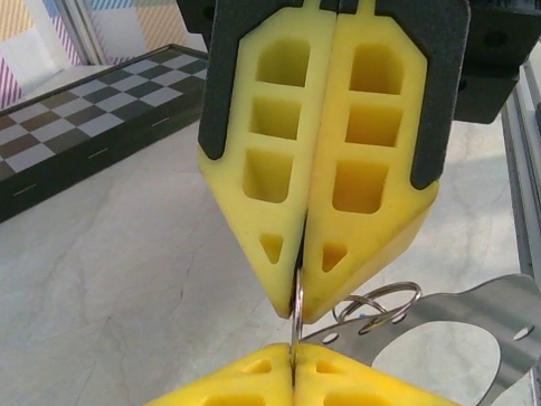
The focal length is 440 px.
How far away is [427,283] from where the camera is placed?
11.88 inches

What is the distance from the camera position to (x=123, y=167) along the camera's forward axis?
49.2cm

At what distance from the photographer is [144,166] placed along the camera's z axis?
487 millimetres

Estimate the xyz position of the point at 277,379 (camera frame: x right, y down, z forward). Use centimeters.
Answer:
(0.1, 3.0, 7.5)

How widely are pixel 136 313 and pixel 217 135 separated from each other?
0.263 metres

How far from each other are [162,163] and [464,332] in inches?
13.63

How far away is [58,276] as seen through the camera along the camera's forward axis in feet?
1.204

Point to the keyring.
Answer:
[297,310]

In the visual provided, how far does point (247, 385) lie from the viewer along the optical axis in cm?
7.4

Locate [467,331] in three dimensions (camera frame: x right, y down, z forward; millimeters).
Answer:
(123, 81, 267)

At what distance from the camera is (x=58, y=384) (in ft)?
0.940

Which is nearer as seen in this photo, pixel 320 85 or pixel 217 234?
pixel 320 85

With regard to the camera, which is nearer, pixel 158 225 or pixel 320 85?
pixel 320 85

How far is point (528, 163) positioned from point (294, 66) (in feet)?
1.237

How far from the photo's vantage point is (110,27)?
82.7cm

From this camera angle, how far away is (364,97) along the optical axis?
8.7 cm

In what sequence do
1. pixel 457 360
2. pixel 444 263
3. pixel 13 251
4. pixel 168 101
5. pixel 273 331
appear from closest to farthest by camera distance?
pixel 457 360 → pixel 273 331 → pixel 444 263 → pixel 13 251 → pixel 168 101
